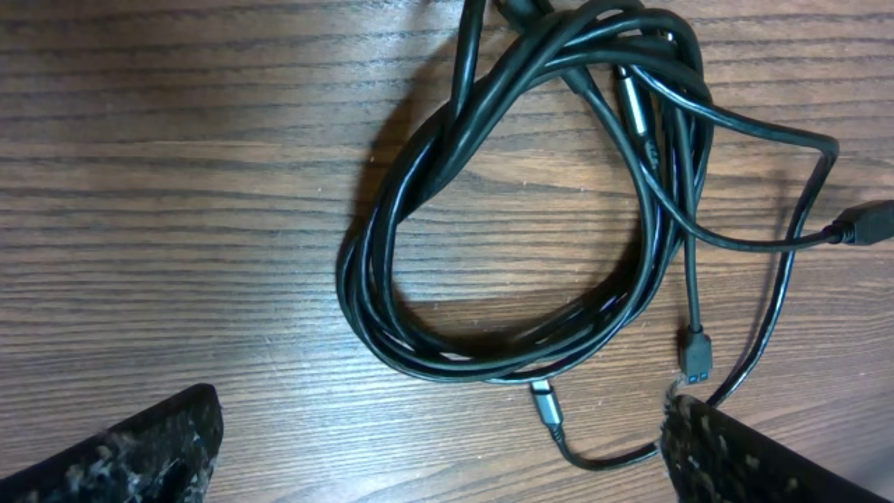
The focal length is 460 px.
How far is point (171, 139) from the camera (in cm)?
12.9
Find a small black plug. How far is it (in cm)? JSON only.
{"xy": [863, 222], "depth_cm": 18.3}
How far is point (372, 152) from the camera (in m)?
0.146
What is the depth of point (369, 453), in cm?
21.4
